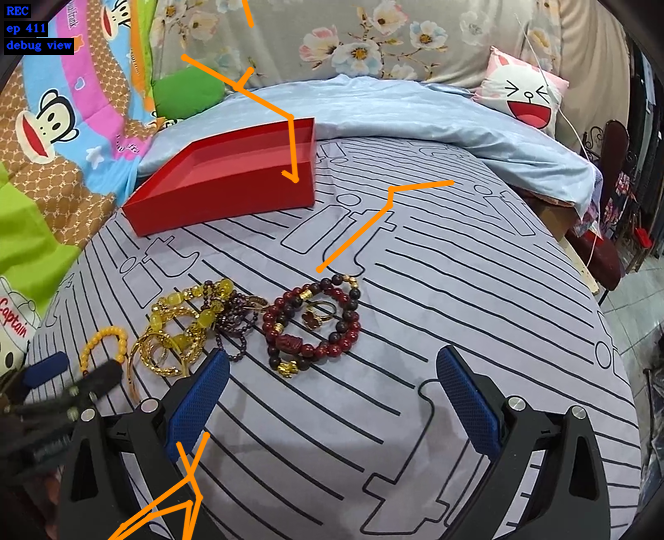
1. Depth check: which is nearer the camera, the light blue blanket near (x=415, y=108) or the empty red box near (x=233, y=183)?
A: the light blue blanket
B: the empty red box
B: the empty red box
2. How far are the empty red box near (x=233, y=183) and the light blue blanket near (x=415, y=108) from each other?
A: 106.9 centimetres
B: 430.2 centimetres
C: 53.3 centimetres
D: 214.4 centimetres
C: 53.3 centimetres
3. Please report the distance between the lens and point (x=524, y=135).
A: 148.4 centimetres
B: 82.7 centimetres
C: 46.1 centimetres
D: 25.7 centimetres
C: 46.1 centimetres
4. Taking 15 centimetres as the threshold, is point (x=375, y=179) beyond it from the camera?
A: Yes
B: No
A: Yes
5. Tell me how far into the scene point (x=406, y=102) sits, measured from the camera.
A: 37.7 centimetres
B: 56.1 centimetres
B: 56.1 centimetres
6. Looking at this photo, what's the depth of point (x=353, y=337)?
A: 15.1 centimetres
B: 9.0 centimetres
A: 15.1 centimetres
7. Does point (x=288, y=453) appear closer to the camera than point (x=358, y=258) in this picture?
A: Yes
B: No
A: Yes
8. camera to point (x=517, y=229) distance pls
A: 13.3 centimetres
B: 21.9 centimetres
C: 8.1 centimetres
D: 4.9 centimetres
B: 21.9 centimetres
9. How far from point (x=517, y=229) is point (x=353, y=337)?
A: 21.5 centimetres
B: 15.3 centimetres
A: 21.5 centimetres
